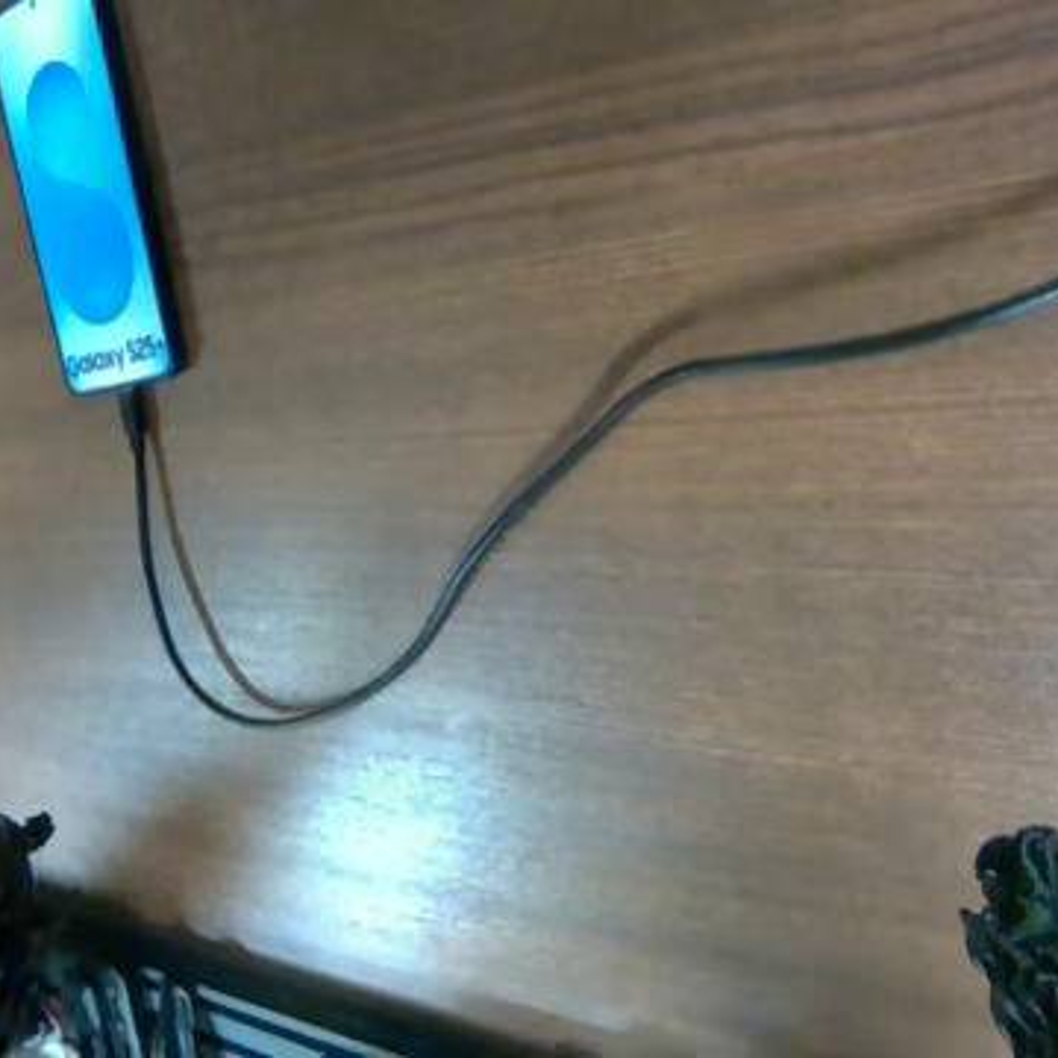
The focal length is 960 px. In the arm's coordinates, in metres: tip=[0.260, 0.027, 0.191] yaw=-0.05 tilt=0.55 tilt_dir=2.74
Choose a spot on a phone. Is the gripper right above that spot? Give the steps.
Phone: pixel (54, 45)
Going straight down, the gripper lands at: (867, 499)
Offset right in the picture ≈ -0.323 m
Offset up in the picture ≈ 0.150 m
Picture right, in the arm's axes = (cos(yaw), sin(yaw)) = (cos(-0.05), sin(-0.05)) = (0.999, -0.050)
Picture up, in the arm's axes = (-sin(yaw), cos(yaw)) = (0.050, 0.999)
Move = offset right × picture right + offset up × picture up = -0.323 × (0.999, -0.050) + 0.150 × (0.050, 0.999) = (-0.315, 0.166) m
Target = tip + move = (0.260, 0.027) + (-0.315, 0.166) = (-0.055, 0.193) m
Length of the move = √((-0.315)² + 0.166²) = 0.356 m
Lined up (within 0.02 m)? 0.356 ≥ 0.02, so no
